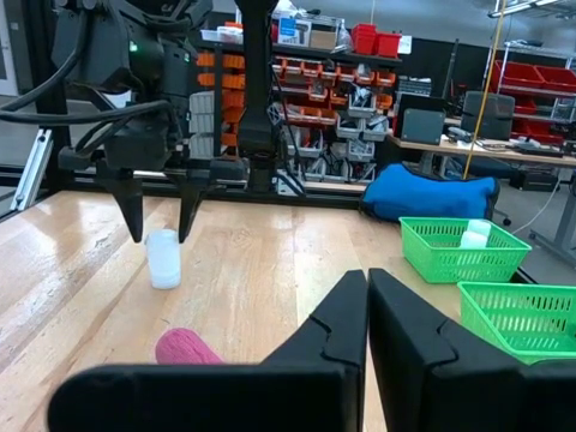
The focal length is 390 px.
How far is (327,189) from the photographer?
80.9 centimetres

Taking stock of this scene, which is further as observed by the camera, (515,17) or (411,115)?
(515,17)

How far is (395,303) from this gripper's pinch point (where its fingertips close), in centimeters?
2.9

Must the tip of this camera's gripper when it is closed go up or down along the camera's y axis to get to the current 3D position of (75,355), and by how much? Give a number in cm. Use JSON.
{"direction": "down", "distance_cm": 10.0}

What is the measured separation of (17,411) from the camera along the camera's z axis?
0.292 m

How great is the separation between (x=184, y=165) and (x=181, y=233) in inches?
2.96

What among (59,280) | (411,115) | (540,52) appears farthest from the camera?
(540,52)

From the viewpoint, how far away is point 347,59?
7.069 ft

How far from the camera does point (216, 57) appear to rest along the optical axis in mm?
2485

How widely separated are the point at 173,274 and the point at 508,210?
3514 millimetres

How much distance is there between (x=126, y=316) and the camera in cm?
40.1

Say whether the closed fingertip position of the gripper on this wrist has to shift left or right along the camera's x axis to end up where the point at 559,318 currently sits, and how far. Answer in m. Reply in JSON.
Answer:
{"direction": "right", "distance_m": 0.272}

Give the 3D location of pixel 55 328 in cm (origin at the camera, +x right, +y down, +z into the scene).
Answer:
(-21.3, 10.4, 37.8)

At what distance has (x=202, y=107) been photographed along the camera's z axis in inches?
105.69

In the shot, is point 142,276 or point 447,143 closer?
point 142,276

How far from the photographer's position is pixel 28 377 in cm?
32.1

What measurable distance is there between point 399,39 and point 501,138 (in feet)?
4.213

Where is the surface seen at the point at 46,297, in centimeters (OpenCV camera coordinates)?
(-24.9, 8.4, 42.5)

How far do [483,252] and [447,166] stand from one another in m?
2.793

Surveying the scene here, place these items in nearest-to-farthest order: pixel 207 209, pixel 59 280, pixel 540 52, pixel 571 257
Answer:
1. pixel 59 280
2. pixel 207 209
3. pixel 571 257
4. pixel 540 52

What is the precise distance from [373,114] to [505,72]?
224.2 cm

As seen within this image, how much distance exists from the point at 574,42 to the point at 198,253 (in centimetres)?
539.4

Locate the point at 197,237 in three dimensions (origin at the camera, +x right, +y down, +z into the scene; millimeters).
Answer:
(-133, 31, 592)

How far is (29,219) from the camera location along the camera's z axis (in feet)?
2.012

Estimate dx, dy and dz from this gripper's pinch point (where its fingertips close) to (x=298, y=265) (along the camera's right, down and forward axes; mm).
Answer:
(-7, 48, 416)

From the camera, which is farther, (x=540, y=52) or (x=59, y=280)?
(x=540, y=52)

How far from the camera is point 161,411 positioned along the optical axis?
0.037 metres
